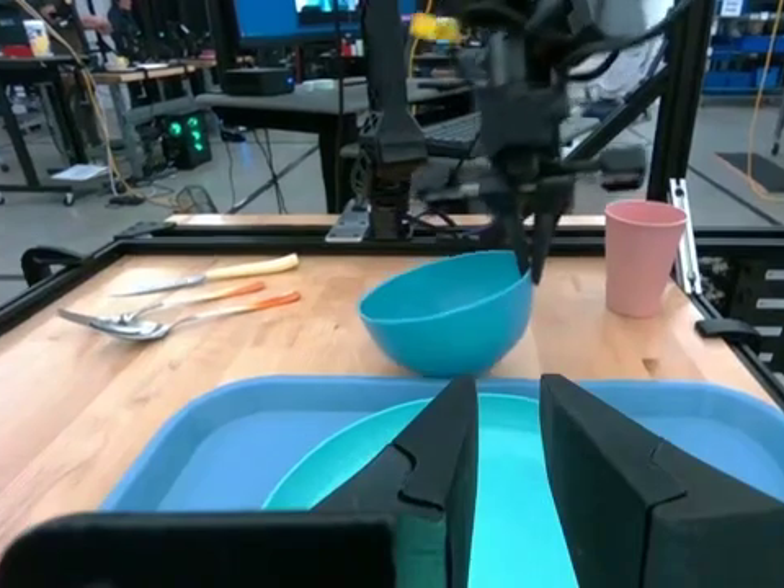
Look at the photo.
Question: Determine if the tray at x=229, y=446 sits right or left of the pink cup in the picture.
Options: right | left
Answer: left

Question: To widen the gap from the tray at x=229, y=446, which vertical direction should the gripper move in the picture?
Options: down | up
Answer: up

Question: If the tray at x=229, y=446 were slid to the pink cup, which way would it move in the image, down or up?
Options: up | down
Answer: up

